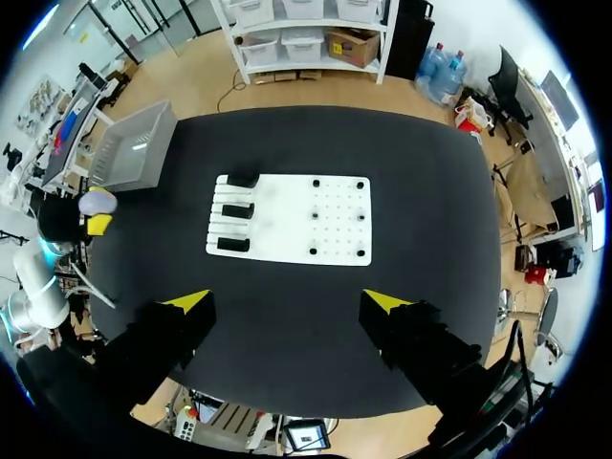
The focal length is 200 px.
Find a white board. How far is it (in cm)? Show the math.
Location: (300, 219)
Opposite edges: (288, 262), (291, 175)
Size in pixels = sqrt((291 - 288)^2 + (262 - 175)^2) = 87 px
Physical size: about 15.7 cm
Depth = focal length * physical size / size in pixels = 200 * 15.7 / 87 = 36.1 cm
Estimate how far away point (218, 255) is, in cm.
35.5
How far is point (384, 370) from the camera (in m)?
0.27
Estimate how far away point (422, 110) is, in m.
1.23
